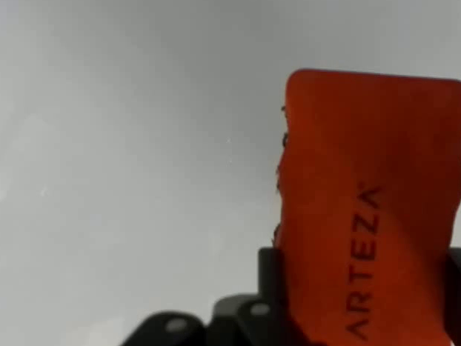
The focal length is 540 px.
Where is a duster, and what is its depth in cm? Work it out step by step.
Position in the image: (370, 235)
Endpoints: (279, 229), (449, 243)
Size in pixels = √((449 - 279)² + (243 - 229)²) = 171 px
Real size ≈ 5.0 cm
Distance from the camera = focal length · real size / size in pixels = 540 · 5.0 / 171 = 15.8 cm
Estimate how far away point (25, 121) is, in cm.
31.8
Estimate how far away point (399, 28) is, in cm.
34.7
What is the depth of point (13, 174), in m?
0.329
